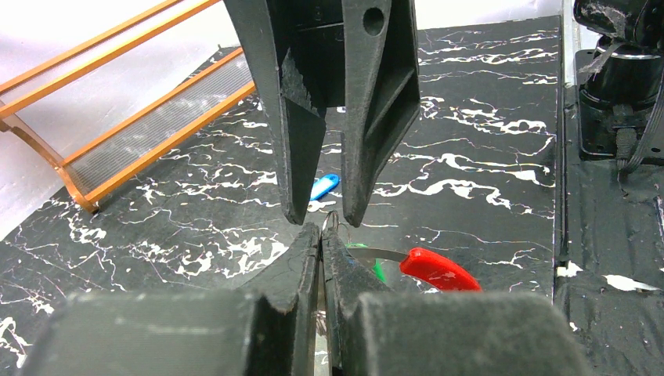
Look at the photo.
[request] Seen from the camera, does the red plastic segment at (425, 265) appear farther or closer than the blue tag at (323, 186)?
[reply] closer
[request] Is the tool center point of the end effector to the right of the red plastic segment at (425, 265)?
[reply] No.
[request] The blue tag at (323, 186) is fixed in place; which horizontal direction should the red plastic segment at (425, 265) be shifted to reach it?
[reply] left
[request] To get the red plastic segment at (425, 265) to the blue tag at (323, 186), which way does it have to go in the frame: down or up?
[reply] up
